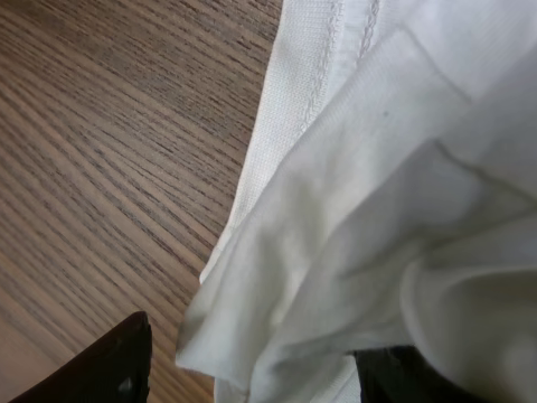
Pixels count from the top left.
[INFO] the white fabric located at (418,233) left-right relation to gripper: right
